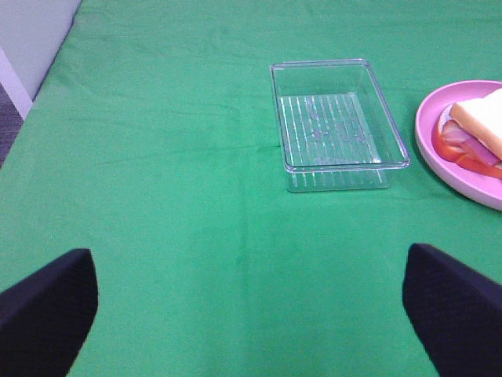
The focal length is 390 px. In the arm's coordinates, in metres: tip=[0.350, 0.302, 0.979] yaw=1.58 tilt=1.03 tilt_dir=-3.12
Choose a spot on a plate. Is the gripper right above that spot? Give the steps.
Plate: at (483, 188)
Where the gripper would land: below the picture
Offset right in the picture ≈ 0.263 m
Offset up in the picture ≈ 0.207 m
Picture right, in the arm's axes = (cos(yaw), sin(yaw)) = (cos(1.58), sin(1.58)) = (-0.009, 1.000)
Picture up, in the arm's axes = (-sin(yaw), cos(yaw)) = (-1.000, -0.009)
Move = offset right × picture right + offset up × picture up = 0.263 × (-0.009, 1.000) + 0.207 × (-1.000, -0.009) = (-0.209, 0.261) m
New position = tip + move = (0.350, 0.302) + (-0.209, 0.261) = (0.141, 0.563) m
Distance to move = √((-0.209)² + 0.261²) = 0.334 m
Lined up (within 0.02 m)? 0.334 ≥ 0.02, so no
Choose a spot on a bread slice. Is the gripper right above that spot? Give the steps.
Bread slice: at (478, 115)
Where the gripper would land: below the picture
Offset right in the picture ≈ 0.253 m
Offset up in the picture ≈ 0.267 m
Picture right, in the arm's axes = (cos(yaw), sin(yaw)) = (cos(1.58), sin(1.58)) = (-0.009, 1.000)
Picture up, in the arm's axes = (-sin(yaw), cos(yaw)) = (-1.000, -0.009)
Move = offset right × picture right + offset up × picture up = 0.253 × (-0.009, 1.000) + 0.267 × (-1.000, -0.009) = (-0.269, 0.251) m
New position = tip + move = (0.350, 0.302) + (-0.269, 0.251) = (0.081, 0.553) m
Distance to move = √((-0.269)² + 0.251²) = 0.368 m
Lined up (within 0.02 m)? 0.368 ≥ 0.02, so no
